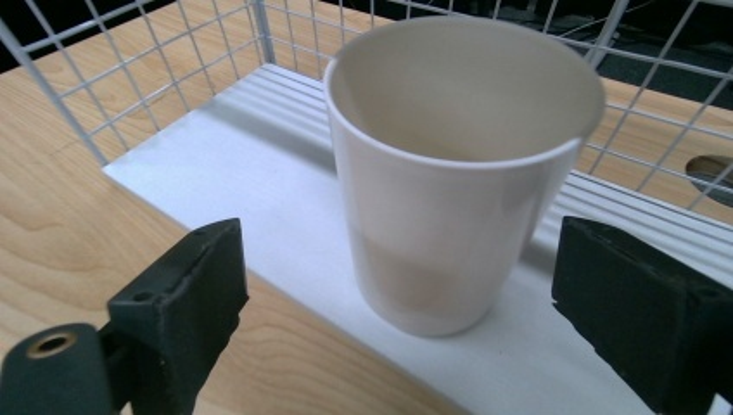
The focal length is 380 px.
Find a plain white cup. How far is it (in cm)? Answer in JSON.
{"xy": [464, 99], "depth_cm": 13.8}
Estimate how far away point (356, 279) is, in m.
0.167
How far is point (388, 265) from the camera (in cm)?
12.3
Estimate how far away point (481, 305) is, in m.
0.141
